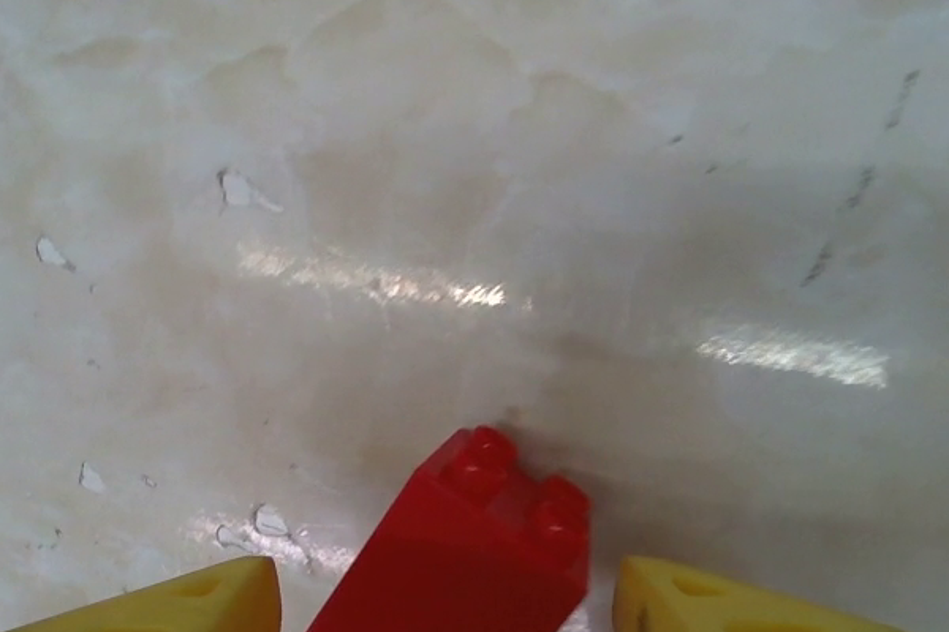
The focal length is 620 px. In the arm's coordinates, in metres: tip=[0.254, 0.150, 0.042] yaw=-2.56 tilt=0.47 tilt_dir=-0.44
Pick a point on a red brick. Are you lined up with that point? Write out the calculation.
Red brick: pixel (467, 601)
Spot straight below the gripper: (449, 583)
Gap right in the image ≈ 0.003 m
Gap up in the image ≈ -0.002 m
Image right, in the arm's axes = (cos(yaw), sin(yaw)) = (cos(-2.56), sin(-2.56)) = (-0.836, -0.549)
Image up, in the arm's axes = (-sin(yaw), cos(yaw)) = (0.549, -0.836)
Move = gap right × image right + gap up × image up = 0.003 × (-0.836, -0.549) + (-0.002) × (0.549, -0.836) = (-0.004, 0.000) m
New position = tip + move = (0.254, 0.150) + (-0.004, 0.000) = (0.250, 0.150) m
Distance to move = √((-0.004)² + 0.000²) = 0.004 m
Lined up (within 0.02 m)? 0.004 < 0.02, so yes
